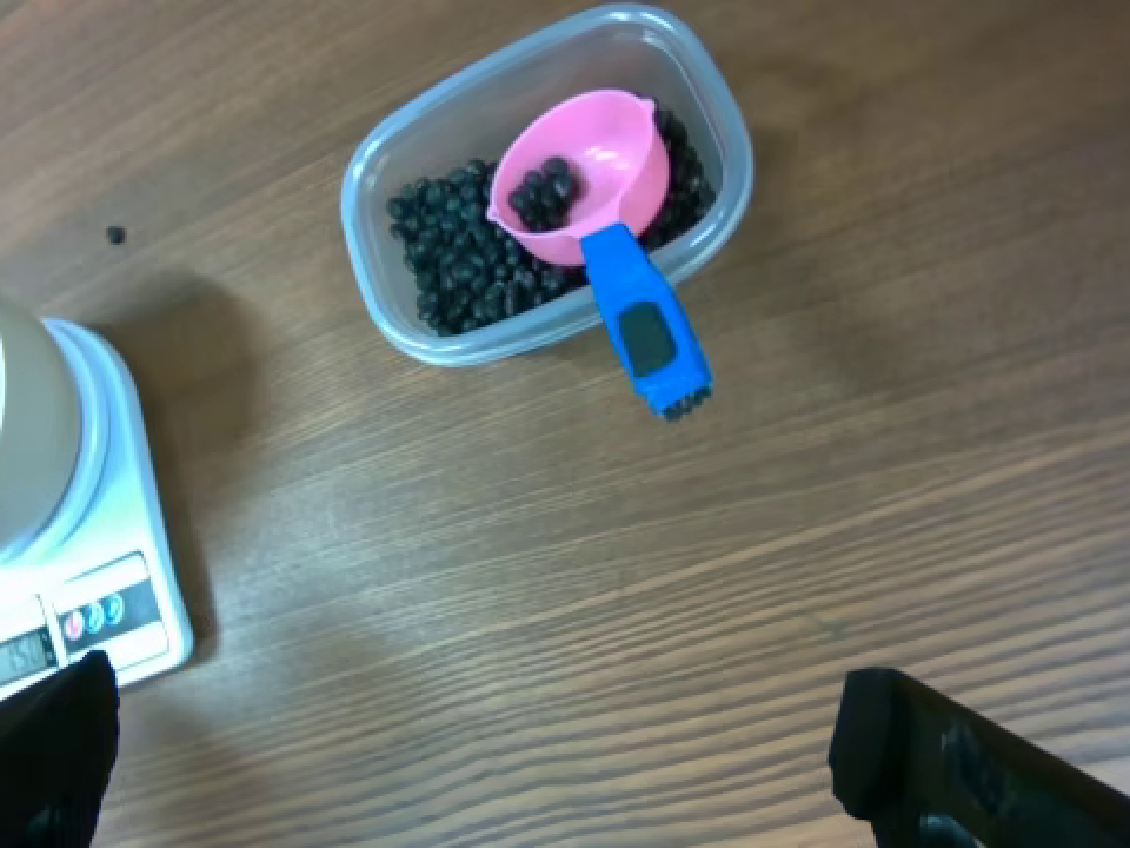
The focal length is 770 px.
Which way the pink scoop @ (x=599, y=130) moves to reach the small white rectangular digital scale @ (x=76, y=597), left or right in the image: left.
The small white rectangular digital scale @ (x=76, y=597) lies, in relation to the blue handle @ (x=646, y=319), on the left side of it in the image.
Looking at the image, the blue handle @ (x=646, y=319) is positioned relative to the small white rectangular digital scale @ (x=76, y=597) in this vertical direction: up.
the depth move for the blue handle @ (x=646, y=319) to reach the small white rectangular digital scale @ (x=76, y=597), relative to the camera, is farther
